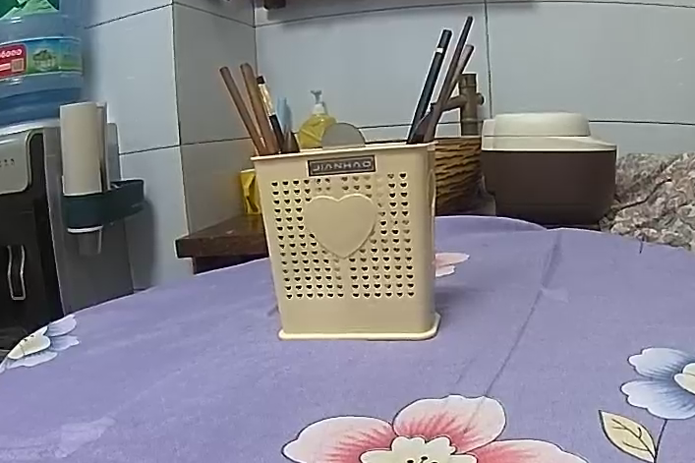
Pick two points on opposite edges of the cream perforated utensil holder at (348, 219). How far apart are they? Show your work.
Physical span ≈ 13.3 cm
Edges: (269, 245), (433, 240)
Apparent span = √((433 − 269)² + (245 − 240)²) = 164 px
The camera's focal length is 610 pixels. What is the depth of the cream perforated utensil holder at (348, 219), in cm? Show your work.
Depth = focal length × physical span ÷ apparent span = 610 × 13.3 ÷ 164 = 49.5 cm
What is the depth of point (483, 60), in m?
1.36
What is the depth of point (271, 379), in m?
0.42
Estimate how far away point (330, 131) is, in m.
1.41
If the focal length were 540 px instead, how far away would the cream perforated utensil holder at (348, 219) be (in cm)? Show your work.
Depth = focal length × physical span ÷ apparent span = 540 × 13.3 ÷ 164 = 43.8 cm
